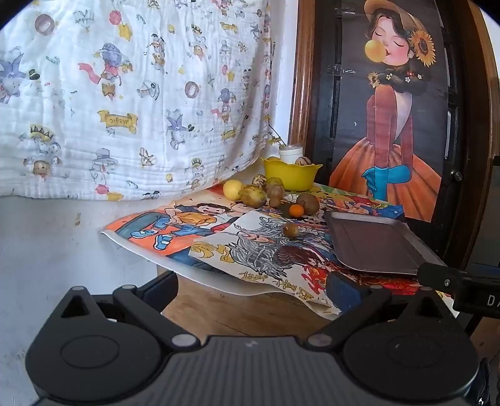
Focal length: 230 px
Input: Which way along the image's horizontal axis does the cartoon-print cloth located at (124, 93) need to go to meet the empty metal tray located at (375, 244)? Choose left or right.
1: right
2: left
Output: 1
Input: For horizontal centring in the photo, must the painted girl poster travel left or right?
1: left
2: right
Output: 1
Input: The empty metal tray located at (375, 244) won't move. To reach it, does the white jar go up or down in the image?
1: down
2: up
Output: 1
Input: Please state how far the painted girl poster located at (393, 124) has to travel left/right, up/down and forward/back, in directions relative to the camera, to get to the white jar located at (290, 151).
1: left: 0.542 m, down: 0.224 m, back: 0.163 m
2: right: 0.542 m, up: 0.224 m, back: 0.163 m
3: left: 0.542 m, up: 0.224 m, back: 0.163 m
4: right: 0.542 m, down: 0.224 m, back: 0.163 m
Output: 1
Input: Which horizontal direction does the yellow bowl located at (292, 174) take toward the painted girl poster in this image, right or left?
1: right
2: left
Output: 1
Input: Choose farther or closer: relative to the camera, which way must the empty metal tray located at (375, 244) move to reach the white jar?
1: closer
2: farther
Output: 2
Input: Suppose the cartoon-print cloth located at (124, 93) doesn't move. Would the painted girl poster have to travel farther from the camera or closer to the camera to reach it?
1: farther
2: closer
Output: 2
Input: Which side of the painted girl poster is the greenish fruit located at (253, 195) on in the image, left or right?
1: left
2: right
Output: 1
